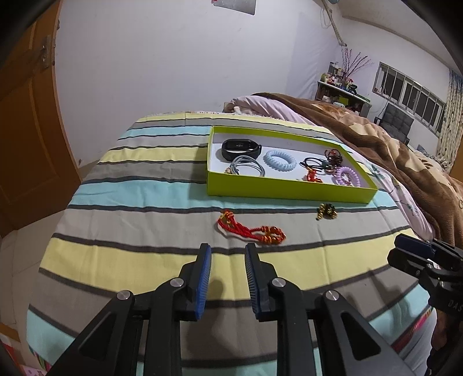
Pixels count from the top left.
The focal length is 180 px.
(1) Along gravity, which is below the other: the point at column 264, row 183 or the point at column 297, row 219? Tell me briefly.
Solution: The point at column 297, row 219 is lower.
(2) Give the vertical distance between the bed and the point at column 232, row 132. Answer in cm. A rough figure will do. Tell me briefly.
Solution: Its height is 2 cm.
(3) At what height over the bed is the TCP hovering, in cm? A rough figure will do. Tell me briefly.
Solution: The drop is 3 cm.
